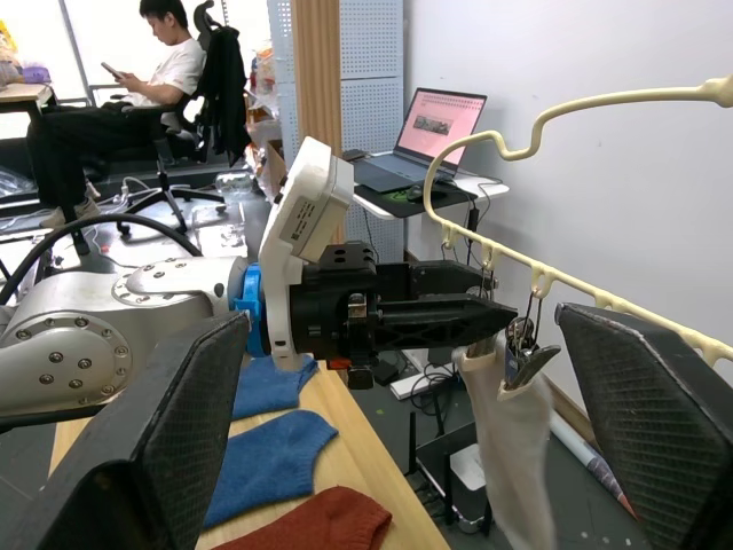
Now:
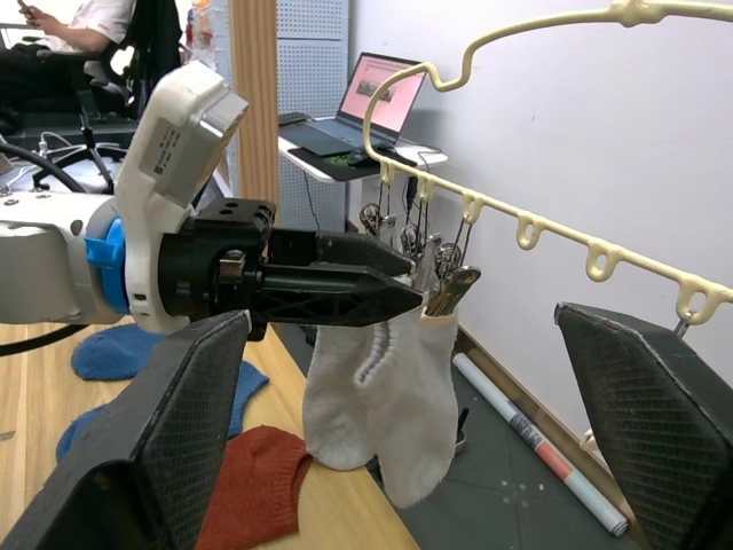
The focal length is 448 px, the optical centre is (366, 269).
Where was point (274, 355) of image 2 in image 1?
[341, 404]
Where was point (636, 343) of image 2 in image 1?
on the gripper
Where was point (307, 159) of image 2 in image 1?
[367, 197]
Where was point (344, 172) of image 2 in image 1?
[403, 208]
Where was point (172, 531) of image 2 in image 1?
on the gripper
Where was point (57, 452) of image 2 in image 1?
hidden
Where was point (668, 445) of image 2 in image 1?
on the gripper
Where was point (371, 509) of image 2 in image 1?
out of view
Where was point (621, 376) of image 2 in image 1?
on the gripper
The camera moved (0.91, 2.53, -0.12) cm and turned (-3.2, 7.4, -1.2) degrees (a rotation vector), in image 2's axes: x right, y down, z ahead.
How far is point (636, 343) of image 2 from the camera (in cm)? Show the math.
Same point in image 1: it moves with the camera, so can't triangulate
Depth by eye ≈ 7.6 cm
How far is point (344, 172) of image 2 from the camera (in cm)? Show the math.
Same point in image 1: (403, 208)
Lens distortion: small
Without the rotation = (403, 208) rotated by (3.2, -7.4, 1.2) degrees = (347, 183)
Shift in y = 183 − 172 = 11 px
Pixels from centre = 183 − 269 = -86 px
Depth = (focal length × move down − pixels from centre × move ahead) ÷ shift = (448 × 2.53 − (-86) × (-0.12)) ÷ 11 = (1133.44 − 10.32) ÷ 11 = 1123.12 ÷ 11 = 102.1 cm
